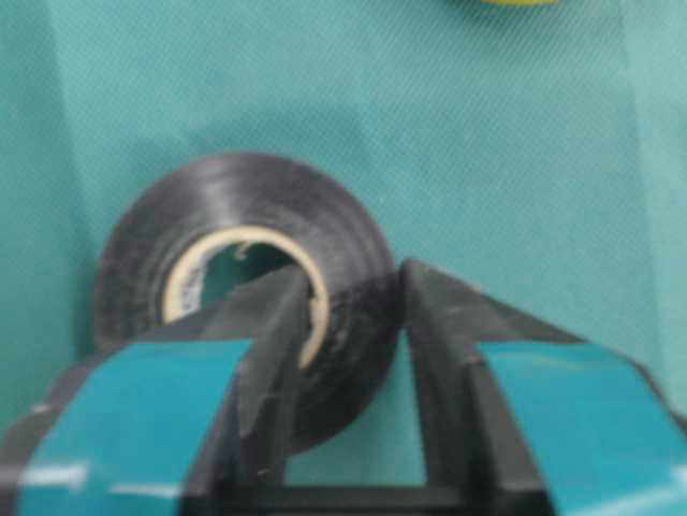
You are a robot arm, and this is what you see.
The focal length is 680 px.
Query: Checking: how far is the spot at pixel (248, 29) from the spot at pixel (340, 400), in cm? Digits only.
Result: 9.0
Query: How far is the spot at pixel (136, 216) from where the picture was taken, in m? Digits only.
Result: 0.146
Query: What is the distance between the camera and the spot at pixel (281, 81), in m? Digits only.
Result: 0.165
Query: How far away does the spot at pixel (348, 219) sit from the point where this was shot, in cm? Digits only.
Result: 14.6
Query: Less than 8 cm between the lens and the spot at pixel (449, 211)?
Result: No.
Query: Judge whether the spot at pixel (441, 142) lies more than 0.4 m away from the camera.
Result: No.
